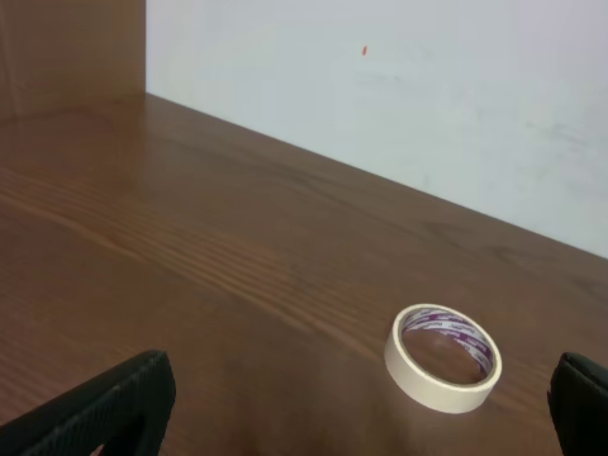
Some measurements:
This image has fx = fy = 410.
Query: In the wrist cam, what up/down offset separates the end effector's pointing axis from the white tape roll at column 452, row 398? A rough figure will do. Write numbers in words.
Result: seventeen centimetres down
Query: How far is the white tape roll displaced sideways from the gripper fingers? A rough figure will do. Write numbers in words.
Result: seven centimetres to the right
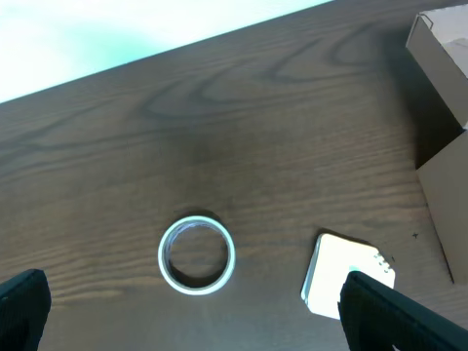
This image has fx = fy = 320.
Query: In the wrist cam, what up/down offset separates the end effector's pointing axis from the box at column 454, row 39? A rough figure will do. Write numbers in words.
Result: five centimetres up
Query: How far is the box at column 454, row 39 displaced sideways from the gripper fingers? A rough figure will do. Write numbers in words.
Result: thirty centimetres to the right
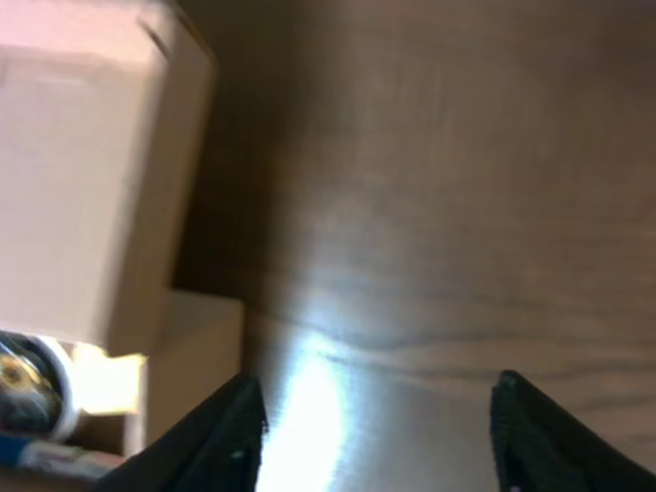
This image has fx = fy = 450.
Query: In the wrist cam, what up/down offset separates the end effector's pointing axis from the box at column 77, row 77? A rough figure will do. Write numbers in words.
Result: six centimetres up
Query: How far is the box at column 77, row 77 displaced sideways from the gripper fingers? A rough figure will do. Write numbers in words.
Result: thirteen centimetres to the left
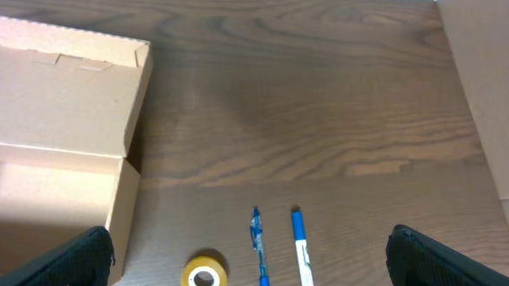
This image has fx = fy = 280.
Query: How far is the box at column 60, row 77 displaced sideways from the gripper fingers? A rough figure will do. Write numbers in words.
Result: twenty-two centimetres to the left
